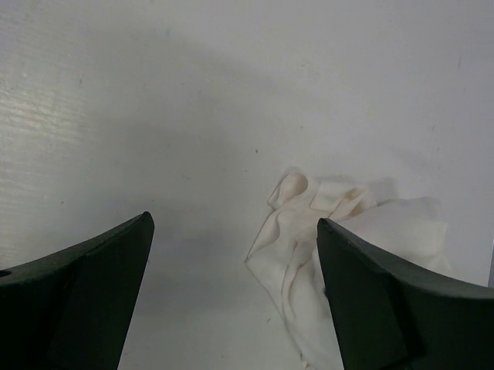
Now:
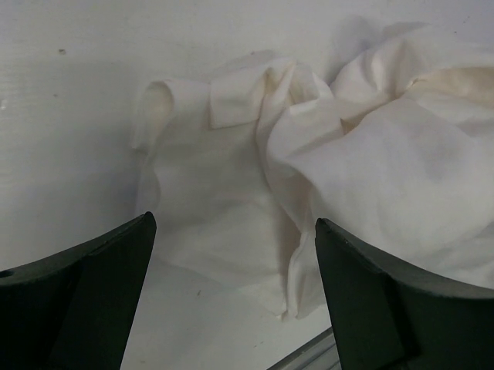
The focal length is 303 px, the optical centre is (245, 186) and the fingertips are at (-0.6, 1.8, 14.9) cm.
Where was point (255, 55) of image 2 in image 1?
[342, 177]
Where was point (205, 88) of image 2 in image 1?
[317, 184]
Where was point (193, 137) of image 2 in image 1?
[301, 209]
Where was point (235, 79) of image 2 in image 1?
[334, 186]
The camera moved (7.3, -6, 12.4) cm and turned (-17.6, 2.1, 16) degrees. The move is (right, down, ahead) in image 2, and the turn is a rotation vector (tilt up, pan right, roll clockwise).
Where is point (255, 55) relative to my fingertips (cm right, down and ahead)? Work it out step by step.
Same point in image 1: (342, 177)
Lens distortion: small
Without the rotation = (342, 177) rotated by (17.6, -2.1, -16) degrees = (316, 54)
Shift in x = 316 - 255 = 61 px
Pixels from centre = 316 - 245 = 71 px
Depth = (focal length · move right - pixels from centre · move ahead) / shift = (303 · 7.3 - 71 · 12.4) / 61 = (2211.9 - 880.4) / 61 = 1331.5 / 61 = 21.8 cm
Right of the camera = (x - centre x) · depth / focal length = (255 - 245) · 21.8 / 303 = 0.7 cm
Down from the camera = (y - centre y) · depth / focal length = (55 - 186) · 21.8 / 303 = -9.4 cm
Offset = (right, down, depth) - fingertips = (0.7, -9.4, 21.8) - (-0.6, 1.8, 14.9) = (1.3, -11.2, 6.9) cm
Between the fingers? no
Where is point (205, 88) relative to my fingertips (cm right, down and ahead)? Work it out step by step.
Same point in image 1: (317, 184)
Lens distortion: small
Without the rotation = (317, 184) rotated by (17.6, -2.1, -16) degrees = (292, 69)
Shift in x = 292 - 205 = 87 px
Pixels from centre = 292 - 245 = 47 px
Depth = (focal length · move right - pixels from centre · move ahead) / shift = (303 · 7.3 - 47 · 12.4) / 87 = (2211.9 - 582.8) / 87 = 1629.1 / 87 = 18.7 cm
Right of the camera = (x - centre x) · depth / focal length = (205 - 245) · 18.7 / 303 = -2.5 cm
Down from the camera = (y - centre y) · depth / focal length = (88 - 186) · 18.7 / 303 = -6.0 cm
Offset = (right, down, depth) - fingertips = (-2.5, -6.0, 18.7) - (-0.6, 1.8, 14.9) = (-1.9, -7.8, 3.8) cm
Between the fingers? no
